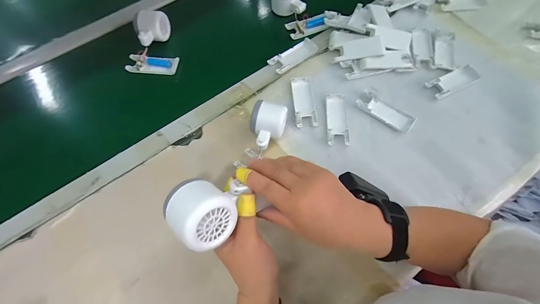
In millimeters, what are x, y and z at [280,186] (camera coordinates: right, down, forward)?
(12, 36, 265)

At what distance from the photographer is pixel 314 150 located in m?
0.447

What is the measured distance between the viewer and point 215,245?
248mm

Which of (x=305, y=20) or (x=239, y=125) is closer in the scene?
(x=239, y=125)

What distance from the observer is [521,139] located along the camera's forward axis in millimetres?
423

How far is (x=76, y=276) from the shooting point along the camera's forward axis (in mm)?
369

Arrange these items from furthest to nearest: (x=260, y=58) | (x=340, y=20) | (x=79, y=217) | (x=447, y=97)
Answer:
(x=260, y=58) > (x=340, y=20) > (x=447, y=97) > (x=79, y=217)

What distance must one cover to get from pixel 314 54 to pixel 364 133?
0.644ft

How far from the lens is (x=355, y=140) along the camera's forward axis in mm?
439

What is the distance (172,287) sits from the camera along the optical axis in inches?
15.17

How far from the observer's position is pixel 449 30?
499 mm

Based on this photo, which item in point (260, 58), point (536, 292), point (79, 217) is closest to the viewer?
point (536, 292)

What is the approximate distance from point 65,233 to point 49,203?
0.213 ft

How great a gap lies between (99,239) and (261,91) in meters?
0.368

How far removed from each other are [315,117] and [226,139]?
0.168 m

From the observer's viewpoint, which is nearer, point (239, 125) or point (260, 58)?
point (239, 125)

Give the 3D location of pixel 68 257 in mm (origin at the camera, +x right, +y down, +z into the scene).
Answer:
(-305, 161, 379)

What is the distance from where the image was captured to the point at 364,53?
0.484 meters

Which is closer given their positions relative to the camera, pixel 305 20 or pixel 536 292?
pixel 536 292

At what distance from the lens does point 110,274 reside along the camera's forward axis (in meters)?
0.370

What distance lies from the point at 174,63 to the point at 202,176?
255 mm

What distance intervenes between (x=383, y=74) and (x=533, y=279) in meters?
0.382

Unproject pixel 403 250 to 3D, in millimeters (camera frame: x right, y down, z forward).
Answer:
(142, 104, 265)
